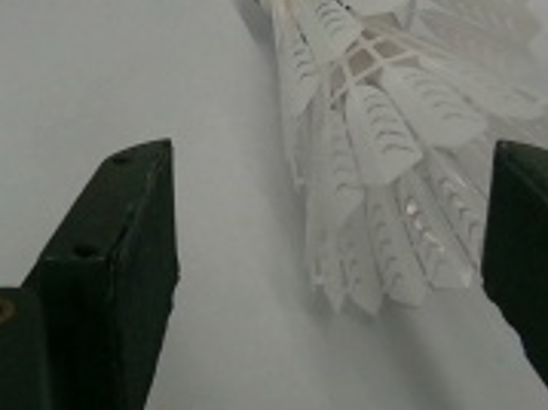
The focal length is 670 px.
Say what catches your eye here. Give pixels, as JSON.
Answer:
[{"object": "shuttlecock", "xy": [393, 136]}]

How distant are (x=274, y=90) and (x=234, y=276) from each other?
0.05 meters

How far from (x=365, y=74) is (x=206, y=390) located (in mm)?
80

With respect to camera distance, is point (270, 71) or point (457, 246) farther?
point (270, 71)

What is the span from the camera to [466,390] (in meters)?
0.15

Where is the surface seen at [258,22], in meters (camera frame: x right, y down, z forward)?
(-0.004, -0.054, 0.192)

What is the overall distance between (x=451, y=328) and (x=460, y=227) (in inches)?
0.98

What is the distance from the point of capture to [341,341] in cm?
15.8

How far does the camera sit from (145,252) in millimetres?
84

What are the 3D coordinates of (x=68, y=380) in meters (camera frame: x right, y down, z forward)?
(-0.023, 0.019, 0.076)

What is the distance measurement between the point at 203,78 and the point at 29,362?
13.2 centimetres

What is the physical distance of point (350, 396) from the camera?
153 millimetres

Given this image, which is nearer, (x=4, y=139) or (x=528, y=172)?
(x=528, y=172)

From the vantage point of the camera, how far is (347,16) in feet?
0.47

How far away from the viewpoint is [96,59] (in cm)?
19.1

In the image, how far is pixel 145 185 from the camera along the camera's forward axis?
0.291 ft

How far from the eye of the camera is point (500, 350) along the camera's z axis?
155 millimetres

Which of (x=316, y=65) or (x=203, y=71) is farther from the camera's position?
(x=203, y=71)
